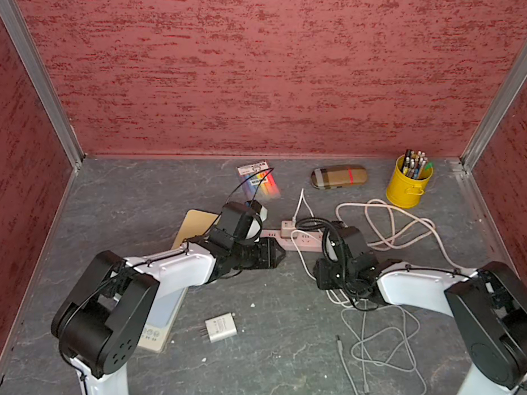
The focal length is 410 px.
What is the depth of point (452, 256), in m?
1.025
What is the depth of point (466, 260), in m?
1.022
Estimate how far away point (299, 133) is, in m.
1.194
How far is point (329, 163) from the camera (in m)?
1.227
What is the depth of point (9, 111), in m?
0.933
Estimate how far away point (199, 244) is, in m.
0.705
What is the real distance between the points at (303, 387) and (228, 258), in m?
0.327
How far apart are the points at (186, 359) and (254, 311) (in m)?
0.178
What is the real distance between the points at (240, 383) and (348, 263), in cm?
33.3
